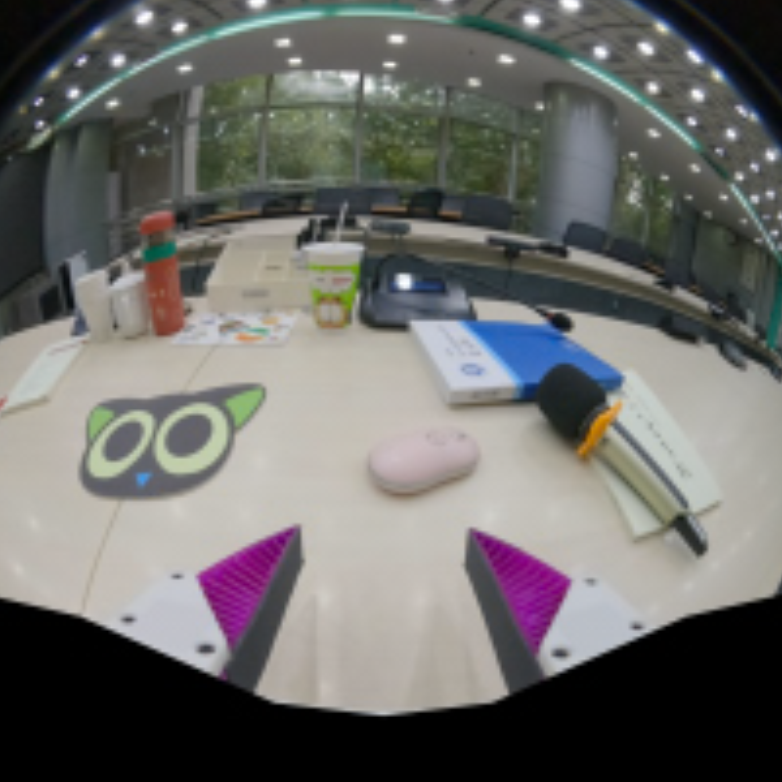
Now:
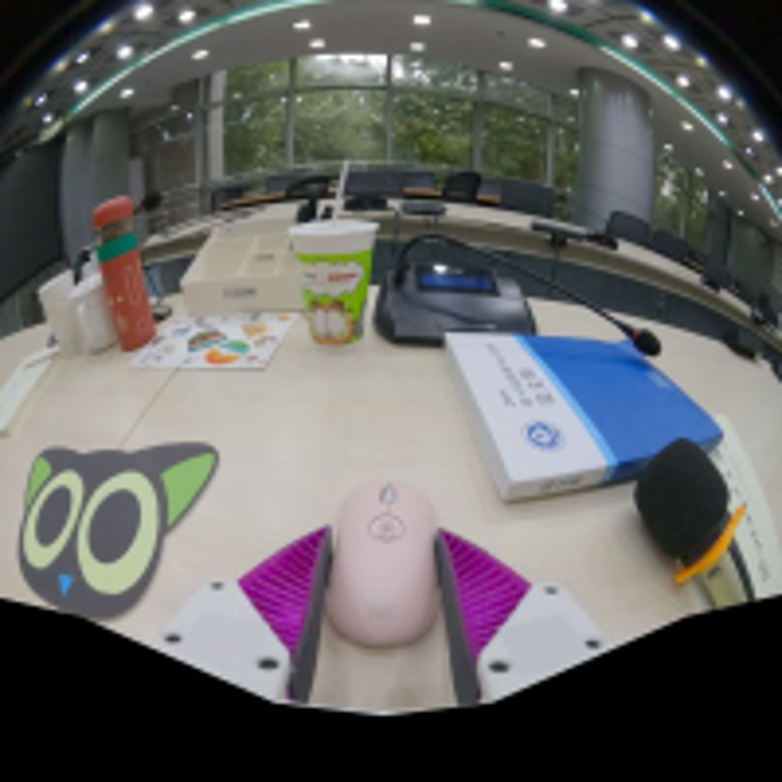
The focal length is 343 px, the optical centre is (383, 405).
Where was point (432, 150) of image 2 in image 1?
[397, 165]
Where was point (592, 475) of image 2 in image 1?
[506, 390]
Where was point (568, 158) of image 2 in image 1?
[533, 170]
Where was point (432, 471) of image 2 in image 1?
[404, 393]
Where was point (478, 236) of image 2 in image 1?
[438, 250]
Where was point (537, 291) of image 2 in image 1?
[494, 298]
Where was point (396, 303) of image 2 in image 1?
[374, 300]
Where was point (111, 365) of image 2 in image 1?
[151, 345]
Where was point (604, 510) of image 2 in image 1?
[519, 415]
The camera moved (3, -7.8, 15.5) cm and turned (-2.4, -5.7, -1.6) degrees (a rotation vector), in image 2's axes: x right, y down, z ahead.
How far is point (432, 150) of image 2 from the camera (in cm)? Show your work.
In image 1: (397, 165)
Lens distortion: too large to triangulate
Depth ≈ 371.4 cm
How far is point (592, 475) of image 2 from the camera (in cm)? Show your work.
In image 1: (506, 390)
Lens distortion: too large to triangulate
Depth ≈ 21.2 cm
